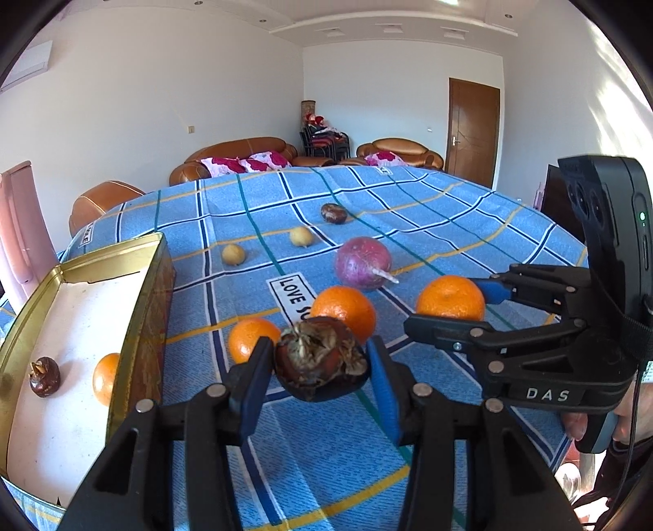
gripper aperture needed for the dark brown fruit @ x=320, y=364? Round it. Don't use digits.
Four centimetres
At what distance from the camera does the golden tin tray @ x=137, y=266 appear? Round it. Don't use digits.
Twenty-five centimetres
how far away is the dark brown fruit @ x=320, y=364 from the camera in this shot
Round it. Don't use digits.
Ten centimetres
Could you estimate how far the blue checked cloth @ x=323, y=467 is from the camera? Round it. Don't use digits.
Ten centimetres
